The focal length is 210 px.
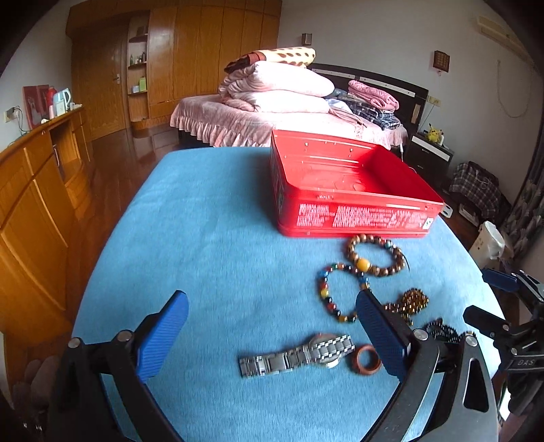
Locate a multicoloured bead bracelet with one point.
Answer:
[323, 292]

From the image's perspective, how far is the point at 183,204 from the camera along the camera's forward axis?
0.927 ft

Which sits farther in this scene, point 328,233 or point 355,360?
point 328,233

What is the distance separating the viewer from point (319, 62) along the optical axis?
235.9cm

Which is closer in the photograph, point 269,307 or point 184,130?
point 269,307

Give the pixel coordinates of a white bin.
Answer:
(489, 241)

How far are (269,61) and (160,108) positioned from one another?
2.487 meters

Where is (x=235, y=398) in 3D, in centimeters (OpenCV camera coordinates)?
(-2.7, 12.3, 11.6)

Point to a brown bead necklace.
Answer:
[411, 299]

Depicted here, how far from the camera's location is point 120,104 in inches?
89.17

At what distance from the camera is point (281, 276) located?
0.680 feet

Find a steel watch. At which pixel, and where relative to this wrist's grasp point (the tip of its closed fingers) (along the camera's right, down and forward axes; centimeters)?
[296,353], offset (1.9, 6.0, 1.2)

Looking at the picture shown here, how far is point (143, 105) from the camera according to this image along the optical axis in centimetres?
235.3

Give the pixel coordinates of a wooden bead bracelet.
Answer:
(363, 264)

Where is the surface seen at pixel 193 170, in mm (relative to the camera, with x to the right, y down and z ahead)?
(-146, -113, 360)

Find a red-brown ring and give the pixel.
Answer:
(367, 369)

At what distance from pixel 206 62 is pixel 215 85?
1.492ft

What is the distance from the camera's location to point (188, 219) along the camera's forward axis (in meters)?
0.258

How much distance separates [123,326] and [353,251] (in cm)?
25.3

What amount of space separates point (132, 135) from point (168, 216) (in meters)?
3.205

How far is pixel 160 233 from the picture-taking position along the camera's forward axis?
0.772ft

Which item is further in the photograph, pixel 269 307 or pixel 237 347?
pixel 269 307

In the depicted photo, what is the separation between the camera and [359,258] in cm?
22.0
